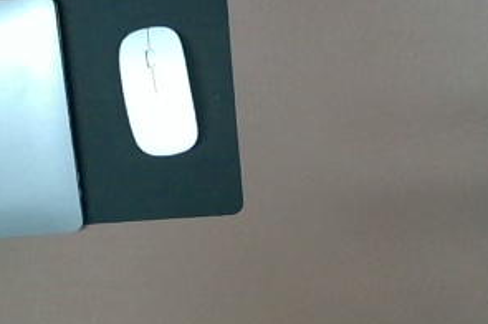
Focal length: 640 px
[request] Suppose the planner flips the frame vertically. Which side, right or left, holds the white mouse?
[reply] left
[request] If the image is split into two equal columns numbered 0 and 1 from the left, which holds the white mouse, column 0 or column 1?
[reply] column 0
